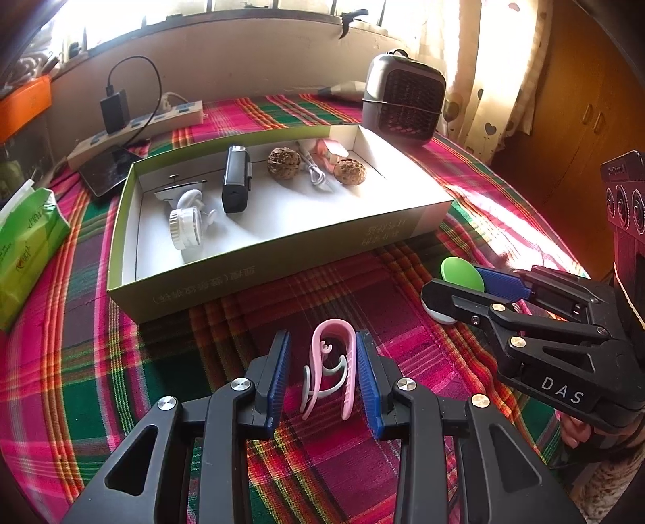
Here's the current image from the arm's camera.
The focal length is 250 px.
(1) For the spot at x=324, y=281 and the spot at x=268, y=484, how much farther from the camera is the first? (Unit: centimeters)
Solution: 7
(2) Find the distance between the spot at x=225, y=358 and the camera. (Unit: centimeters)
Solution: 12
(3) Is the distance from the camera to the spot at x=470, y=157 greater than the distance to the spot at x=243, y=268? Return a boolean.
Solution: true
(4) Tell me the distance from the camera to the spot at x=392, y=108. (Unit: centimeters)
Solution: 26
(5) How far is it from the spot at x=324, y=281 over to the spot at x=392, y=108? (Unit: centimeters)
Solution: 26
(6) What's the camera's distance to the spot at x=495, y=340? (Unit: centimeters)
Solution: 9
